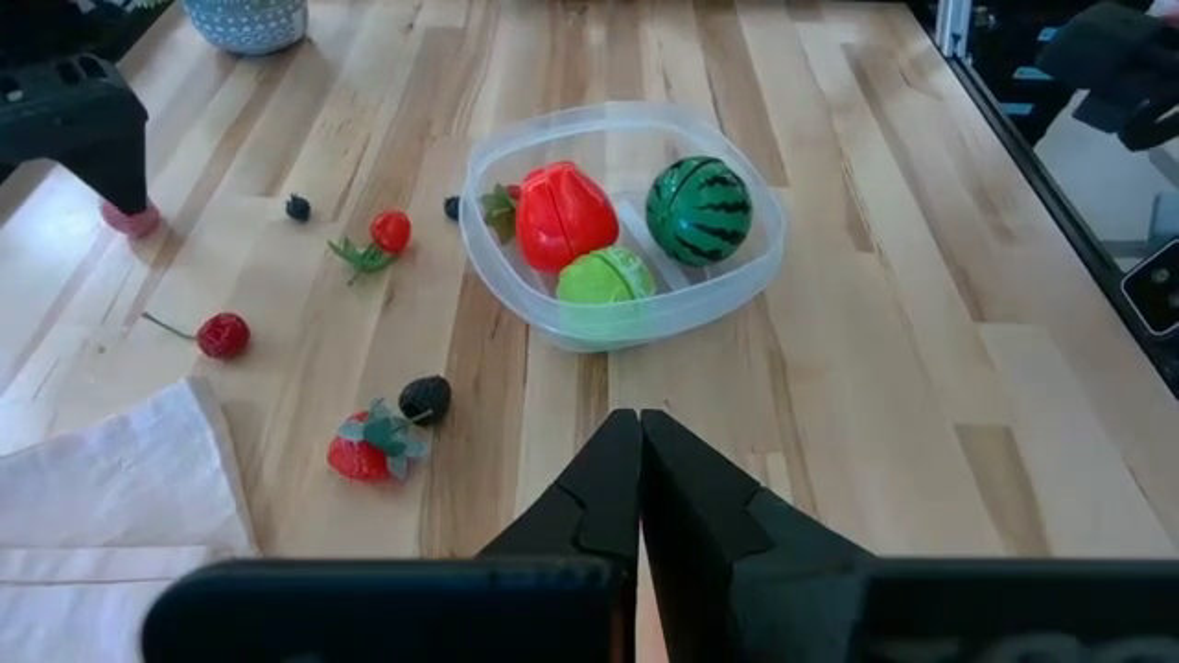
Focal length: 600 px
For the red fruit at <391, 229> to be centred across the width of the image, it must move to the right.
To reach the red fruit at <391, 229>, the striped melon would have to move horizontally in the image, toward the left.
